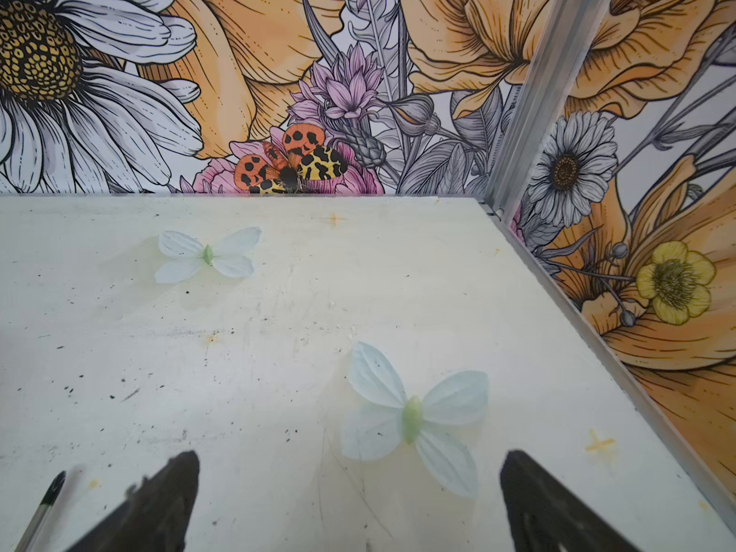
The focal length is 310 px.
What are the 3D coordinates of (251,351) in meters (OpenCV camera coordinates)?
(-0.090, 0.055, 0.233)

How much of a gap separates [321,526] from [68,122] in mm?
475

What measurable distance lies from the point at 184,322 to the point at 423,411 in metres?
0.199

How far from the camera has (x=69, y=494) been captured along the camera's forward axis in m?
0.156

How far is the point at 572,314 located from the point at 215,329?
31.8 centimetres

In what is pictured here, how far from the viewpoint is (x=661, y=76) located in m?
0.294

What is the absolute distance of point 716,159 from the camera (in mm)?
258

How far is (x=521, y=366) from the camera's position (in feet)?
0.819

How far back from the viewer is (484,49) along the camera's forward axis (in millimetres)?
392

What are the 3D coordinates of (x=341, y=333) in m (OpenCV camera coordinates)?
(-0.023, 0.045, 0.254)

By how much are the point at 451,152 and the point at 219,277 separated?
357mm

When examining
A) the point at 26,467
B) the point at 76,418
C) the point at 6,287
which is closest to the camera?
the point at 26,467

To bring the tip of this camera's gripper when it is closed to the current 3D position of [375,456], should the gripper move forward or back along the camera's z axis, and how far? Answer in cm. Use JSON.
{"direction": "forward", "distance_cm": 9.7}

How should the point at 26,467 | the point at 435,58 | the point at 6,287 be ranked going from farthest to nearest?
1. the point at 435,58
2. the point at 6,287
3. the point at 26,467

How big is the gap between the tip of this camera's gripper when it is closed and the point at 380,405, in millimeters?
126

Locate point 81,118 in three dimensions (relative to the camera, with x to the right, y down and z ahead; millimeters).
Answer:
(-334, -171, 348)

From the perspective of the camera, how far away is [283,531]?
0.514ft

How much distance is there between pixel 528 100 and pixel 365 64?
0.713ft

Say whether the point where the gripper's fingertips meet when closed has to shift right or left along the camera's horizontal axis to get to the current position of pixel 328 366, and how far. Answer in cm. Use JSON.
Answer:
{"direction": "left", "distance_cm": 2.5}

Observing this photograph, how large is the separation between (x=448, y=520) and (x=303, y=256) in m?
0.237

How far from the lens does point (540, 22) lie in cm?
38.4

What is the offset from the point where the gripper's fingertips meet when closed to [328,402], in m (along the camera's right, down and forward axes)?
(-0.022, 0.029, 0.119)

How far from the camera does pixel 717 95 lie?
0.259 metres

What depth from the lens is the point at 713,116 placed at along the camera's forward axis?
0.261m

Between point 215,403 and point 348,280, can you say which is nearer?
point 215,403

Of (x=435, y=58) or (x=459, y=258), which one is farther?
(x=435, y=58)
